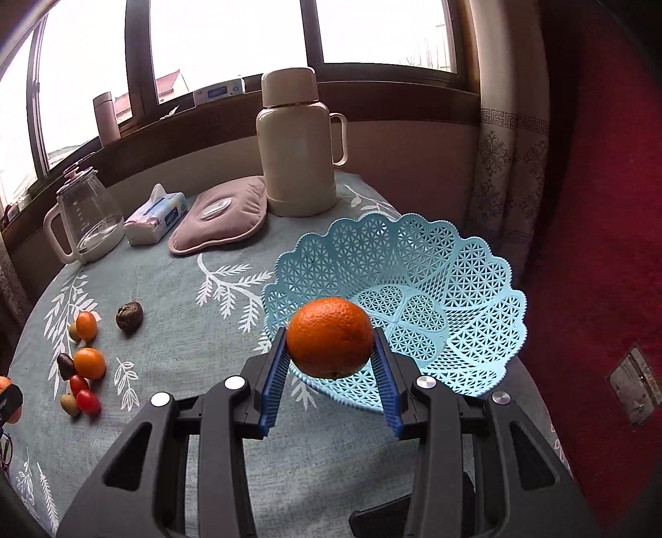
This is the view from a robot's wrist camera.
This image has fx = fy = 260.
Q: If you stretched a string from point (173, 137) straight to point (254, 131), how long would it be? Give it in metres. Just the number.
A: 0.209
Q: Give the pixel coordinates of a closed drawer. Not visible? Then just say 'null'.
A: null
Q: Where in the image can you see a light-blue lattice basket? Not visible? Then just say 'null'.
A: (434, 282)
